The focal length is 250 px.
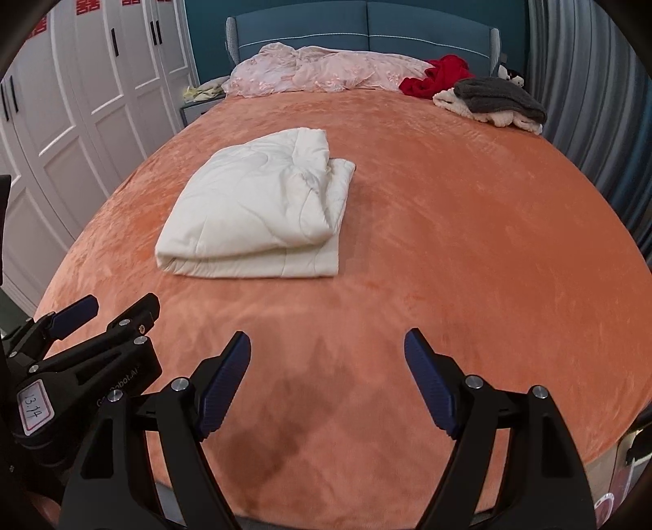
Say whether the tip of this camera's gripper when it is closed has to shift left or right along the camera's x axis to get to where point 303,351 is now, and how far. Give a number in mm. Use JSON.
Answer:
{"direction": "left", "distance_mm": 24}

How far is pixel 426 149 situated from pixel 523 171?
11.97 inches

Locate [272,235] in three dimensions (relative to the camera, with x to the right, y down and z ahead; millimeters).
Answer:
(-57, -31, 265)

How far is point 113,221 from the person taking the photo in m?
0.442

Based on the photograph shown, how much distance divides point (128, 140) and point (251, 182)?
1.476m

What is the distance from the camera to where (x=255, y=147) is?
0.358 metres

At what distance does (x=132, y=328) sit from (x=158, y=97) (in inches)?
75.43

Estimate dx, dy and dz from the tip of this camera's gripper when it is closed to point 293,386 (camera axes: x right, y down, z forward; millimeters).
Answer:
(-33, 85, 99)

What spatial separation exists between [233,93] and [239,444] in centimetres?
158.6

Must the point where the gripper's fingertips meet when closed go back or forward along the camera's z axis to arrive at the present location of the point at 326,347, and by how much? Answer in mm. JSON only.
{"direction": "forward", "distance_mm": 124}

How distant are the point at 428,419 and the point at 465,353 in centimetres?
8.4

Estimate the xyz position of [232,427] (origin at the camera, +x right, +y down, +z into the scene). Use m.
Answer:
(-0.092, 0.161, 0.198)

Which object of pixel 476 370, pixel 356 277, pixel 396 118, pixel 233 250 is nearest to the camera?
pixel 476 370

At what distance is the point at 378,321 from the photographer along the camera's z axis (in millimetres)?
268

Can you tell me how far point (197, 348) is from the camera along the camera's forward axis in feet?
0.837

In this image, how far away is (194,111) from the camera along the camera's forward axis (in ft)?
4.718

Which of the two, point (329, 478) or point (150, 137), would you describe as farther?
point (150, 137)

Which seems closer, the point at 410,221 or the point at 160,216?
the point at 410,221

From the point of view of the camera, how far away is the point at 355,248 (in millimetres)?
341

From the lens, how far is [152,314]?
132 millimetres

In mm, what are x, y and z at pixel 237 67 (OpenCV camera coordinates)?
(-538, -1208, 1122)

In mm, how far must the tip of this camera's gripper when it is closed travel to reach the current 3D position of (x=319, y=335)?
140

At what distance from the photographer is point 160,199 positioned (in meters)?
0.472

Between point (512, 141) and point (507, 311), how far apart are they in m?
0.799

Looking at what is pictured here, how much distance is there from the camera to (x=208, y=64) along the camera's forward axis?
1368mm

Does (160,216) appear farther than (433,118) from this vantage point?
No

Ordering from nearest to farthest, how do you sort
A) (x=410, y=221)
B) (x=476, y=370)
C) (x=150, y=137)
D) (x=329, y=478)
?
(x=329, y=478) < (x=476, y=370) < (x=410, y=221) < (x=150, y=137)
